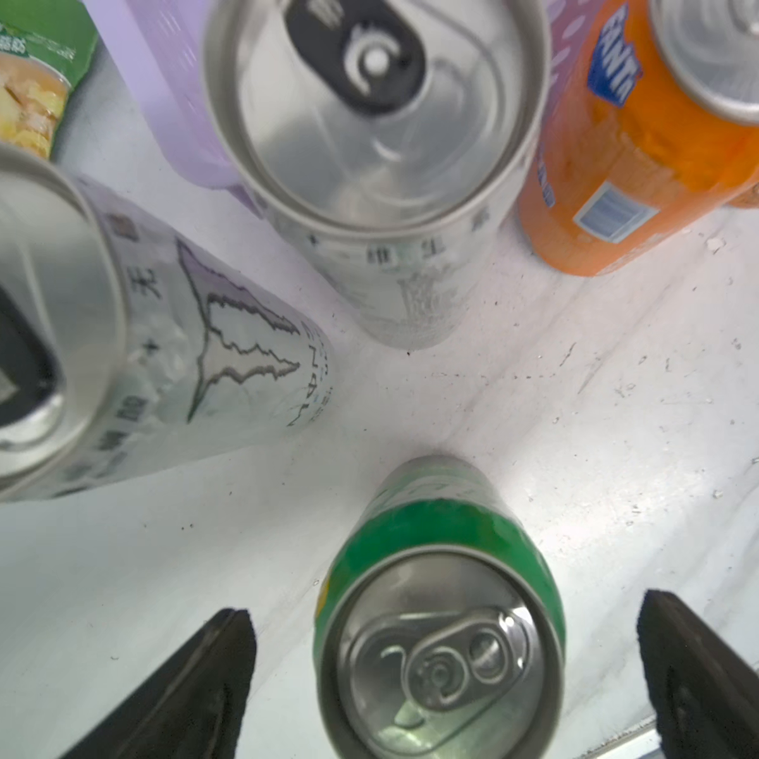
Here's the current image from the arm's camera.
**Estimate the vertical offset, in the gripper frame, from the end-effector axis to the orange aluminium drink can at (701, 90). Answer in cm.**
up 9.9cm

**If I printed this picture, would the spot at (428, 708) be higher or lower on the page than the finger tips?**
lower

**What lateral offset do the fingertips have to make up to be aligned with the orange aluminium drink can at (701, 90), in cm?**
right 6.2cm

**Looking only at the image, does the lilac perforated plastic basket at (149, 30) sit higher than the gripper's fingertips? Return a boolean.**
true

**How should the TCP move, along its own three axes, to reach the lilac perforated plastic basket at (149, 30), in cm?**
left 8.2cm, up 11.9cm, forward 9.7cm

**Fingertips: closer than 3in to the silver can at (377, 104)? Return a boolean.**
false

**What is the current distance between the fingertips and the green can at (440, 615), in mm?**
4mm

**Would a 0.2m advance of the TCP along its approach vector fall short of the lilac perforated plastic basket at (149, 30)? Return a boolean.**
false

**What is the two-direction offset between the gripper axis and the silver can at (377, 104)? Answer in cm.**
left 0.7cm, up 9.4cm

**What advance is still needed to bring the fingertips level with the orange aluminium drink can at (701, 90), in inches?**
1.9in

